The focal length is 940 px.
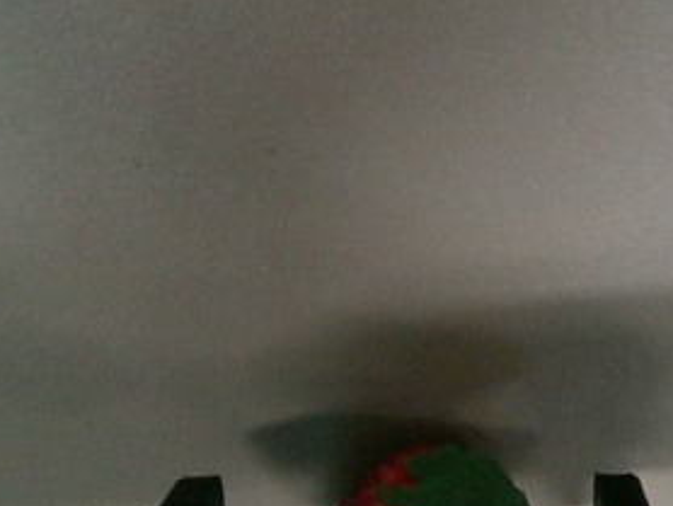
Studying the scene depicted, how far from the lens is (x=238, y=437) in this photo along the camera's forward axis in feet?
0.544

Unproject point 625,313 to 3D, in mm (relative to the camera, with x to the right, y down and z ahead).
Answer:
(45, 9, 142)

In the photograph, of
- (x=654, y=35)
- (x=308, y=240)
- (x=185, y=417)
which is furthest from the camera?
(x=185, y=417)

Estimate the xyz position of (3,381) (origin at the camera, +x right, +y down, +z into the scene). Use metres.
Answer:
(-0.053, 0.020, 0.162)

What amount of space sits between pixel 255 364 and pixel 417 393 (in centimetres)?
2.7

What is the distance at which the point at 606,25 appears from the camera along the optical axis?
11.4 cm

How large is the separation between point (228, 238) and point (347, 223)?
0.018m

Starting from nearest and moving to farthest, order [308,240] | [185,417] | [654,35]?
[654,35]
[308,240]
[185,417]

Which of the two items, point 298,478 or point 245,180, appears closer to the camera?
point 245,180

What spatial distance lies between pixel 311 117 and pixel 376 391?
0.169 ft

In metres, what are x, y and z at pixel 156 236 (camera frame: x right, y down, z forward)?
(-0.026, -0.003, 0.141)

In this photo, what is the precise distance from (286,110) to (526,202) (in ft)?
0.118

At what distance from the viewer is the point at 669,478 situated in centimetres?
16.3

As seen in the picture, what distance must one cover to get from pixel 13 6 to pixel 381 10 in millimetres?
46

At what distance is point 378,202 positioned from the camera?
134 mm

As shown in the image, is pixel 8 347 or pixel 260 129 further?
pixel 8 347

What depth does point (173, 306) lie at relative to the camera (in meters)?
0.149

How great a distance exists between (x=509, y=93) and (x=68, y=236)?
0.221 feet

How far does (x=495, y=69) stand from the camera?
0.392ft

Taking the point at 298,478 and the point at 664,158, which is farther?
the point at 298,478

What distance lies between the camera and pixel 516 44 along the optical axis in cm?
11.7

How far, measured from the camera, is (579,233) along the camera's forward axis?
5.26 inches

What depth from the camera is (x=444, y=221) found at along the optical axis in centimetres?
13.5
